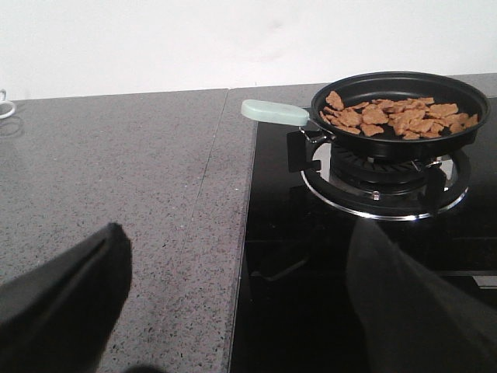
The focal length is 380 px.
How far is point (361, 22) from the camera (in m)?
0.611
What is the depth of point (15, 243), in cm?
39.6
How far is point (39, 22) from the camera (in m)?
0.643
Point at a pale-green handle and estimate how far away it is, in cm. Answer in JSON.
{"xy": [269, 112], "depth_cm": 33.3}
